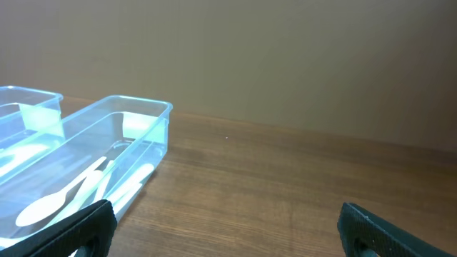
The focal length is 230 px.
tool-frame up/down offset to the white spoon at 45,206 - Down 6 in
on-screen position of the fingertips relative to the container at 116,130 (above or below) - Below
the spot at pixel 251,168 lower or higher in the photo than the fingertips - Higher
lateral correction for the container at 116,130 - Left
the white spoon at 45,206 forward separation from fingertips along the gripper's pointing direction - 7 in
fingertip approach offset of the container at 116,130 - 14 in
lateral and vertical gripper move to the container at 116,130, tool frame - Left 9 in, down 5 in
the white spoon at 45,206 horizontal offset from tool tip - Left 10 in
